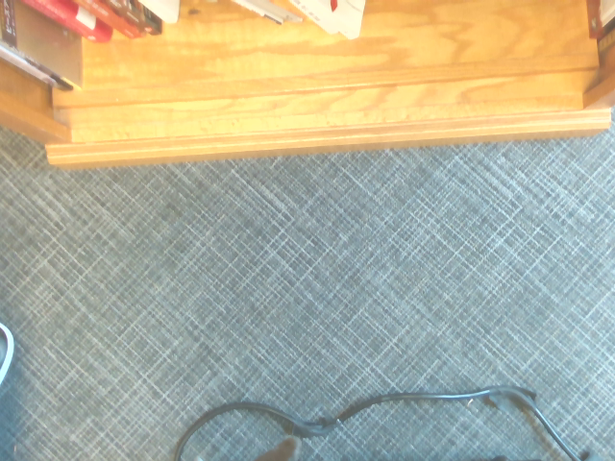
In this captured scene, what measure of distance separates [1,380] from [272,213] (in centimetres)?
49.9

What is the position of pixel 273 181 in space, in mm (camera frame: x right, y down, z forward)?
(-57, -71, 937)

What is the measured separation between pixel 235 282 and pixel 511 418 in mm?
474

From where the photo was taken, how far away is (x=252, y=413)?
91.5 centimetres

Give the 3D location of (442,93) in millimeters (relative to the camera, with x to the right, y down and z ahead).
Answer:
(195, -193, 856)

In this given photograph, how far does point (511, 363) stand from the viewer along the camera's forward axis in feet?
2.98

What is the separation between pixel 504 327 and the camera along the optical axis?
2.992ft

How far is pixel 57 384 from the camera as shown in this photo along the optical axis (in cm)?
92.9

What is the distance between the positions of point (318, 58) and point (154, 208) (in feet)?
1.16

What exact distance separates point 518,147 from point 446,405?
1.377 feet

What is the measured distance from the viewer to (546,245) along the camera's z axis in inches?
36.12

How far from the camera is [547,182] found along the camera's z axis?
0.92 m

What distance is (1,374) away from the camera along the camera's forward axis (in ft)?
3.02

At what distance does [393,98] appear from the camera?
33.78 inches

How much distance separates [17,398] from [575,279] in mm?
894

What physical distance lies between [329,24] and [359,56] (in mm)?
65

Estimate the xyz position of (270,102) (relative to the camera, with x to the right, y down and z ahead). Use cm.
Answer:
(-5.7, -18.2, 86.2)

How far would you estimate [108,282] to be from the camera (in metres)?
0.94
